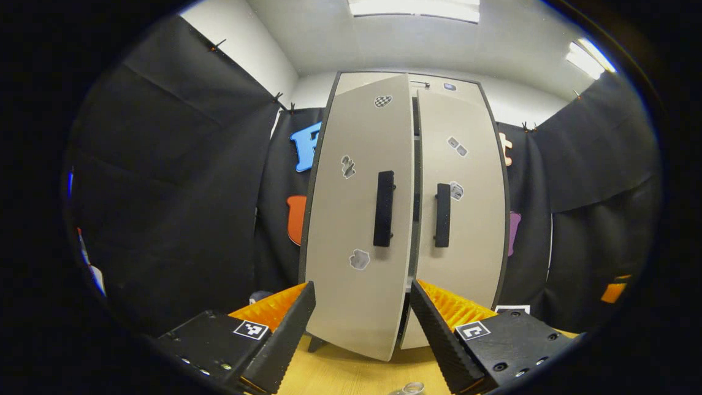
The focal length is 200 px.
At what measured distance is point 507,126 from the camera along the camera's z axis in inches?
33.57

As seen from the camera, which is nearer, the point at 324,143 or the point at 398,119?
the point at 398,119

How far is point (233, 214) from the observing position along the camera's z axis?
33.11 inches

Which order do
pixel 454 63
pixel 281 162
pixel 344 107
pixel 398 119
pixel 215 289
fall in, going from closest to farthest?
pixel 398 119 → pixel 344 107 → pixel 215 289 → pixel 281 162 → pixel 454 63

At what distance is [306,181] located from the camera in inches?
43.55

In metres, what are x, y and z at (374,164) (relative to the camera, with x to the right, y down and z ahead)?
(0.048, -0.078, 0.393)

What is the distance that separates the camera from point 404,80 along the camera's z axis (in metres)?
0.395

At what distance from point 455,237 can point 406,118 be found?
0.300 metres

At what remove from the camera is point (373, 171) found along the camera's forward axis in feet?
1.281

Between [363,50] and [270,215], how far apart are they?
80.62 inches

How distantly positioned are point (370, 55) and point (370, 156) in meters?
2.065

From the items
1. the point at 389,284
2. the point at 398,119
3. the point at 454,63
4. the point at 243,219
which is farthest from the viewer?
the point at 454,63

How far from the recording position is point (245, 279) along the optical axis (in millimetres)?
843

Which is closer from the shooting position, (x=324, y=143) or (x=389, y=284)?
(x=389, y=284)

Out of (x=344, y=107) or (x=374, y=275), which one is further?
(x=344, y=107)

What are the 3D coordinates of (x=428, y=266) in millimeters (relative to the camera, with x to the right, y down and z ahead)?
(150, 154, 339)

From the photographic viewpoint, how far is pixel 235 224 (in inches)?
33.25

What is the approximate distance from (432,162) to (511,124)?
106.6 centimetres

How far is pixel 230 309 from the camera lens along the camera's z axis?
2.269 ft

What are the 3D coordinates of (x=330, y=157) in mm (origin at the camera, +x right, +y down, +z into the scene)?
(-52, -111, 474)

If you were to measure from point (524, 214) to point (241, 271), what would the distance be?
5.055ft

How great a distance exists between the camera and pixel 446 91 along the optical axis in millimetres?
479

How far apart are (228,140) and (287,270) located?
821mm
